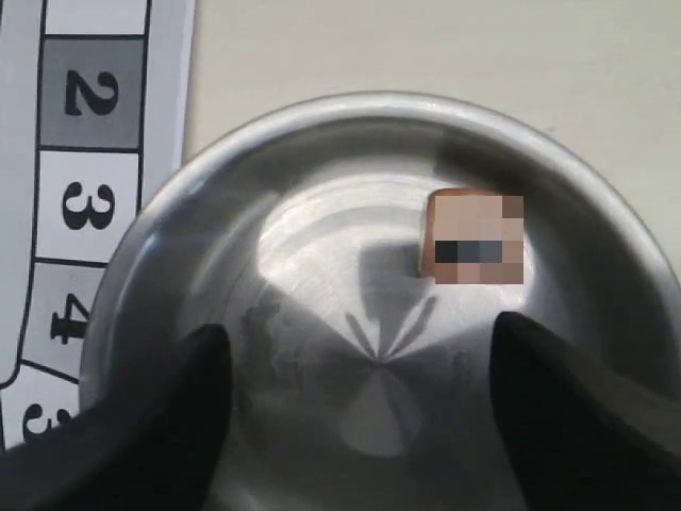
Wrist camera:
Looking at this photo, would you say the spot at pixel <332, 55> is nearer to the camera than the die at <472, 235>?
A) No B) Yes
A

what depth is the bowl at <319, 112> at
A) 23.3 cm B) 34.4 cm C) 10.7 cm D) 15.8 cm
D

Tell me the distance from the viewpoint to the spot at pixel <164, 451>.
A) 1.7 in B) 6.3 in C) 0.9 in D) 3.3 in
D

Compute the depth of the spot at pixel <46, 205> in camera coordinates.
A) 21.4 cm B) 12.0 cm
A

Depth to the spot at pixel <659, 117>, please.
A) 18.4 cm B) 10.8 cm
A

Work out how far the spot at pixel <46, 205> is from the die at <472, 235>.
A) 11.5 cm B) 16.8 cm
B

